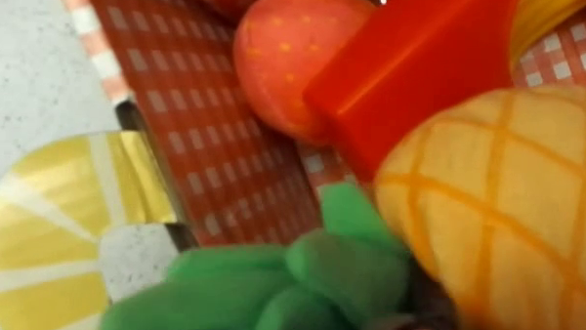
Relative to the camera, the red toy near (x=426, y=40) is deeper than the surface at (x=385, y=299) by five centimetres.
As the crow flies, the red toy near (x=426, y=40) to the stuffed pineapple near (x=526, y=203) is six centimetres.
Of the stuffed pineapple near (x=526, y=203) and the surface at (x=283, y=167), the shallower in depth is the stuffed pineapple near (x=526, y=203).
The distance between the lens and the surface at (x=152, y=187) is seventeen centimetres.
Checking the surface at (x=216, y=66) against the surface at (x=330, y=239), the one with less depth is the surface at (x=330, y=239).
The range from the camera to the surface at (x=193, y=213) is seventeen centimetres.
